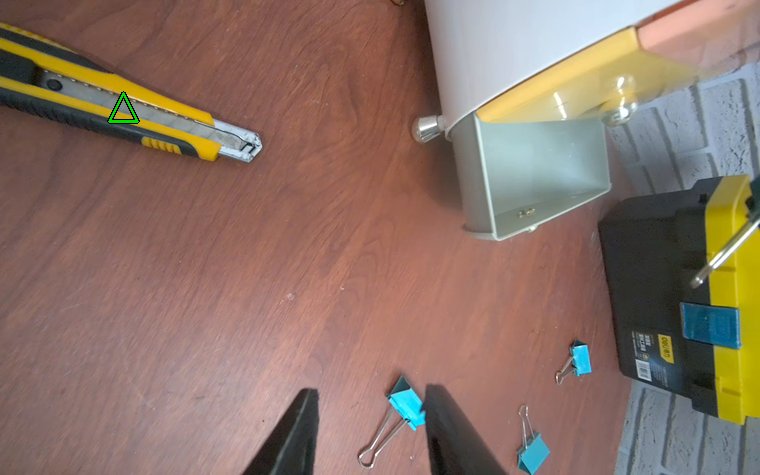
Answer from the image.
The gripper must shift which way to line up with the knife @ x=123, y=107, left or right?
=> left
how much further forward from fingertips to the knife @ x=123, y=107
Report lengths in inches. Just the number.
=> 4.0
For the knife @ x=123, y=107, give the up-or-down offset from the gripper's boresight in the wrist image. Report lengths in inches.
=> 3.3 up
